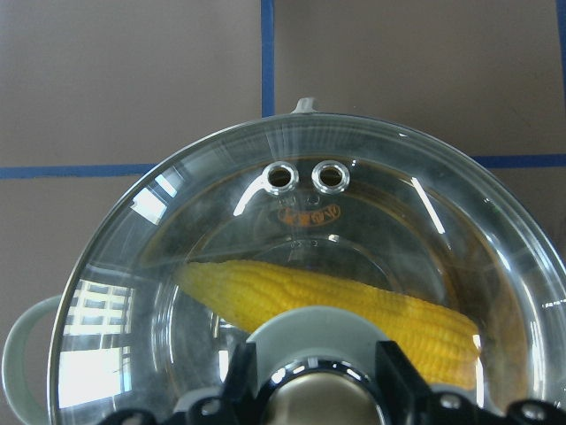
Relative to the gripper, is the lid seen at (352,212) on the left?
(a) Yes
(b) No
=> b
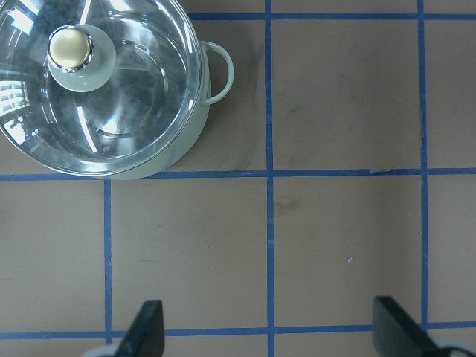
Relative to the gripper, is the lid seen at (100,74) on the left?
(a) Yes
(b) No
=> a
